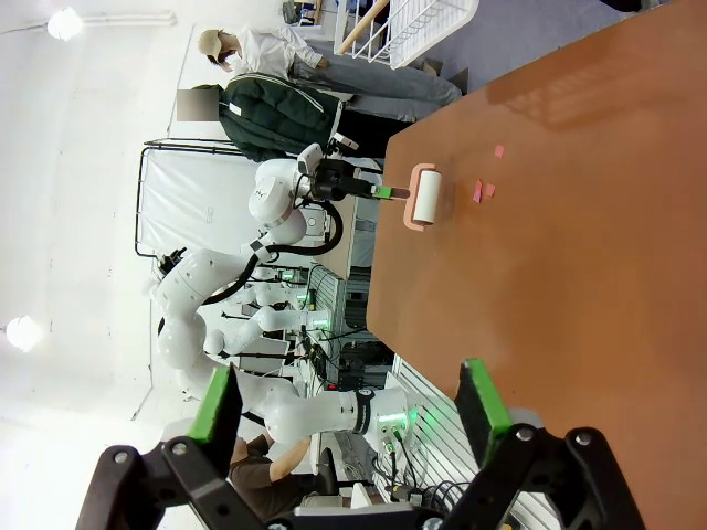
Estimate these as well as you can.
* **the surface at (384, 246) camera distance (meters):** 1.29
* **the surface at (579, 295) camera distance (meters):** 0.46
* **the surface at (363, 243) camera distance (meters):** 1.82
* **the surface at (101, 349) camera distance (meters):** 2.90
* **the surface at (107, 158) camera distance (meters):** 2.71
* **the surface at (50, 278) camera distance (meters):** 2.69
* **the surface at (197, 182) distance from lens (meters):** 2.86
